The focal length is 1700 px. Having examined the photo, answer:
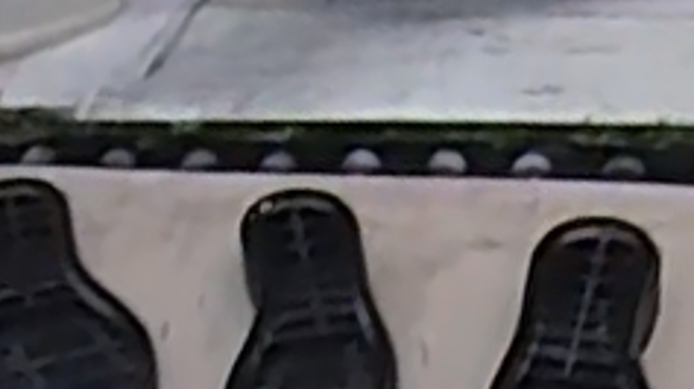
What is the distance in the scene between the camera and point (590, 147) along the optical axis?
113.5 centimetres

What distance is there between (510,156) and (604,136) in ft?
0.21

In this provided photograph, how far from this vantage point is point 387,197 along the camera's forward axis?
3.661ft

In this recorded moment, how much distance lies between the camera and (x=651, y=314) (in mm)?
940

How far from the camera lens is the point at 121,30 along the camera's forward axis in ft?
4.29

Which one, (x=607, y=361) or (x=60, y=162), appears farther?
(x=60, y=162)

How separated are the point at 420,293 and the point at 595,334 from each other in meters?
0.13

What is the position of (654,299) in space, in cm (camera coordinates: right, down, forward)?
(17.0, 5.8, 94.7)

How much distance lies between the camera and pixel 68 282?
3.306 feet

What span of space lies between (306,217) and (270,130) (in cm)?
14.2

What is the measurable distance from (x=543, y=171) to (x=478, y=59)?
0.11 metres

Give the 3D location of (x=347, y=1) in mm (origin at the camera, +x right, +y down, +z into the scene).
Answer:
(0, -153, 1344)

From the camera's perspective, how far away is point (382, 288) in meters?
1.01

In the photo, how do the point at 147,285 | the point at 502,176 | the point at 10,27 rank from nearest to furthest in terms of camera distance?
the point at 147,285 < the point at 502,176 < the point at 10,27

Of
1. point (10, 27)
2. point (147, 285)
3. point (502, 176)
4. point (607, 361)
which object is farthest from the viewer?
point (10, 27)

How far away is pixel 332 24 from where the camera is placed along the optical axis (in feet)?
4.23

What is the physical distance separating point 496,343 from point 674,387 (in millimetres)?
100

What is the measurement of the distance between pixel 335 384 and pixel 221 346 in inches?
3.51

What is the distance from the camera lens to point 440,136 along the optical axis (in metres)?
1.14

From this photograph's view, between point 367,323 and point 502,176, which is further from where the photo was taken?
point 502,176

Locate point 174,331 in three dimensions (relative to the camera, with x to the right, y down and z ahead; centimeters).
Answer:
(-9.9, 7.9, 97.7)

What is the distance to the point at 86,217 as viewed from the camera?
3.584 ft

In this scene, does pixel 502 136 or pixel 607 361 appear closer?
pixel 607 361
